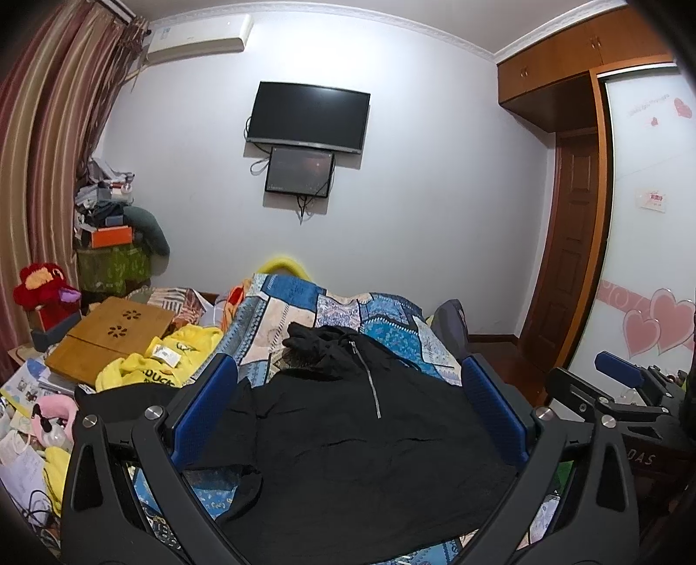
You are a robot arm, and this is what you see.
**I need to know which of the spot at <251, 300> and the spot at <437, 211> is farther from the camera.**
spot at <437, 211>

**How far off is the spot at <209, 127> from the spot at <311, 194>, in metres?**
0.88

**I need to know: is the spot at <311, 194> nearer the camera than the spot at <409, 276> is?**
Yep

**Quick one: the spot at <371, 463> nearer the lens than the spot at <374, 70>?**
Yep

